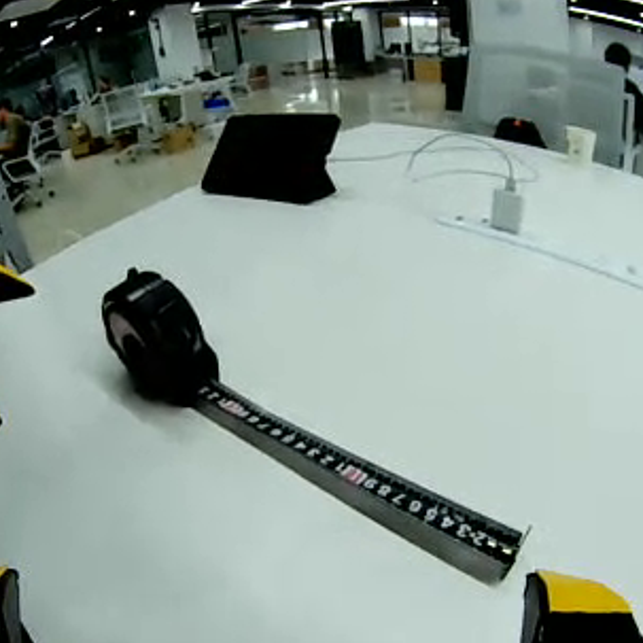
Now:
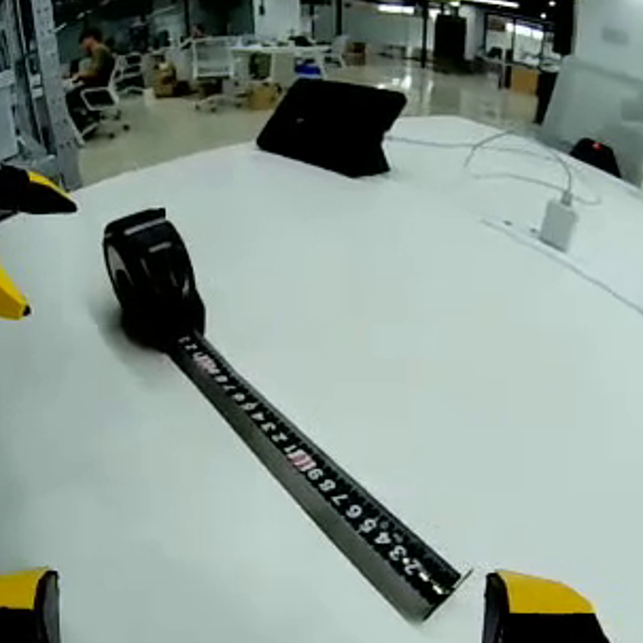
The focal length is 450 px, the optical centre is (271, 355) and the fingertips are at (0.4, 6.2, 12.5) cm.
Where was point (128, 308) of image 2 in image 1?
[139, 372]
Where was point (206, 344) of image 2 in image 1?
[227, 390]
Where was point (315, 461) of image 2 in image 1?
[366, 472]
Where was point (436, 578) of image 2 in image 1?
[503, 541]
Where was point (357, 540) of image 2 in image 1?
[425, 528]
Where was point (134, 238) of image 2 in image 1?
[138, 303]
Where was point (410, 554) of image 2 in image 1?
[474, 529]
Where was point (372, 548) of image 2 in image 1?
[441, 532]
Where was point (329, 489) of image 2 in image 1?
[387, 492]
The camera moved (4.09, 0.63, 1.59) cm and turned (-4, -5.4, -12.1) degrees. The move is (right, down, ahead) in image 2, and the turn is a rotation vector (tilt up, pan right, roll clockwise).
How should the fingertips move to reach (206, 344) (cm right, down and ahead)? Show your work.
In image 1: (227, 390)
Lens distortion: small
Corrected for the turn = (227, 390) rotated by (4, 5.4, 12.1) degrees = (266, 353)
Parallax in x = 266 - 206 = 60 px
Pixels from centre = 266 - 271 = -5 px
Depth = (focal length × move right - pixels from centre × move ahead) / parallax = (450 × 4.09 - (-5) × 1.59) / 60 = (1840.5 - (-7.95)) / 60 = 1848.45 / 60 = 30.8 cm
Right of the camera = (x - centre x) × depth / focal length = (206 - 271) × 30.8 / 450 = -4.4 cm
Down from the camera = (y - centre y) × depth / focal length = (344 - 355) × 30.8 / 450 = -0.8 cm
From the fingertips = (right, down, depth) - fingertips = (-4.4, -0.8, 30.8) - (0.4, 6.2, 12.5) = (-4.8, -7.0, 18.3) cm
Between the fingers? no
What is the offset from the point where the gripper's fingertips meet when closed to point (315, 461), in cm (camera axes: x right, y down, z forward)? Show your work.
In image 1: (366, 472)
Lens distortion: small
Corrected for the turn = (366, 472) rotated by (4, 5.4, 12.1) degrees = (385, 463)
Parallax in x = 385 - 315 = 70 px
Pixels from centre = 385 - 271 = 114 px
Depth = (focal length × move right - pixels from centre × move ahead) / parallax = (450 × 4.09 - 114 × 1.59) / 70 = (1840.5 - 181.26) / 70 = 1659.24 / 70 = 23.7 cm
Right of the camera = (x - centre x) × depth / focal length = (315 - 271) × 23.7 / 450 = 2.3 cm
Down from the camera = (y - centre y) × depth / focal length = (461 - 355) × 23.7 / 450 = 5.6 cm
From the fingertips = (right, down, depth) - fingertips = (2.3, 5.6, 23.7) - (0.4, 6.2, 12.5) = (1.9, -0.6, 11.2) cm
Between the fingers? no
